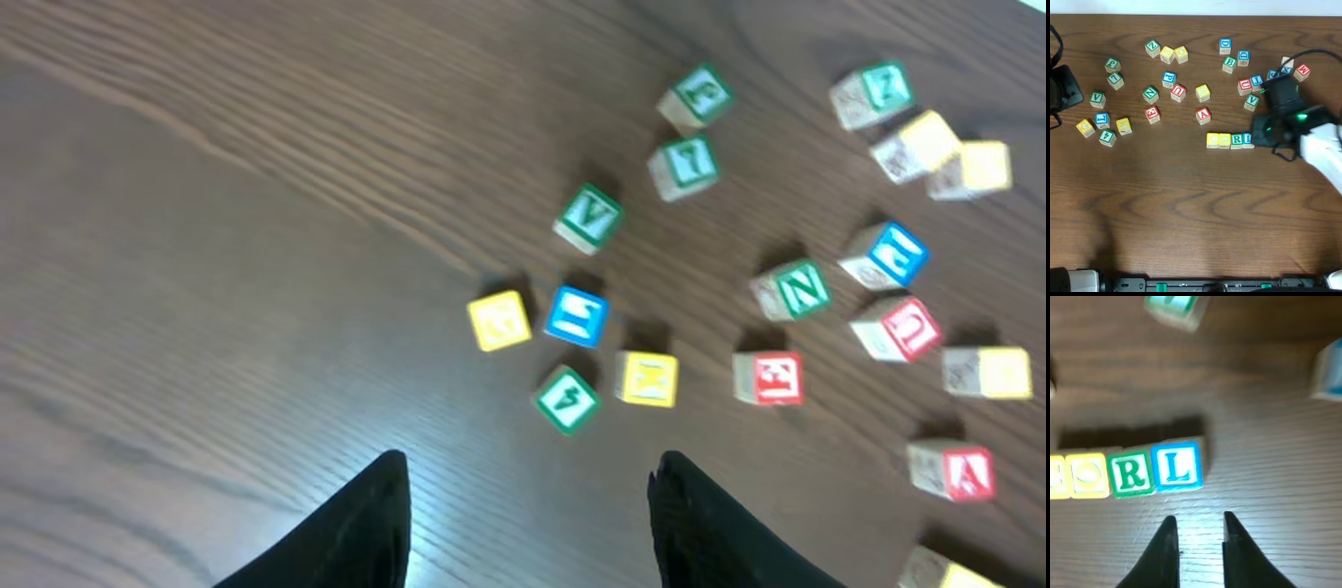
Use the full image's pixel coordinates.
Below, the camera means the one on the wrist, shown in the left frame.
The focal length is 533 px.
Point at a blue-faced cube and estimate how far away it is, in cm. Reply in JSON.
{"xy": [575, 314], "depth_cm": 31.9}
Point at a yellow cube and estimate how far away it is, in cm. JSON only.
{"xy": [497, 319], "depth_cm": 31.8}
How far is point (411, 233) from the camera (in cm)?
34.9
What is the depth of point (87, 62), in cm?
34.9
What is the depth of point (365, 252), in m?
0.347
